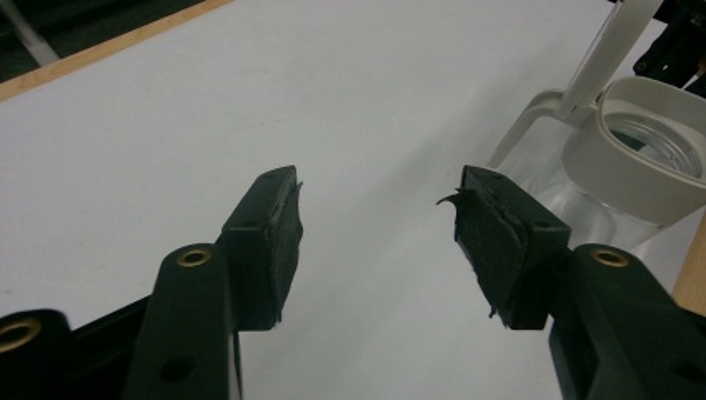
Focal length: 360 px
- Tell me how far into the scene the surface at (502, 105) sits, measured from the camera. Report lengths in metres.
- I'd say 0.357 metres.
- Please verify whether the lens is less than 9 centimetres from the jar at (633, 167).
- No
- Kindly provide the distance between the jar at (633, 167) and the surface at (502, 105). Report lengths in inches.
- 7.5 inches
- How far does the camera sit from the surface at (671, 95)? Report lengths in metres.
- The depth is 0.214 metres.
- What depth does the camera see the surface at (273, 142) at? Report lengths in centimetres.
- Its depth is about 30.7 centimetres.
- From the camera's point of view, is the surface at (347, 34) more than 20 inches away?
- No
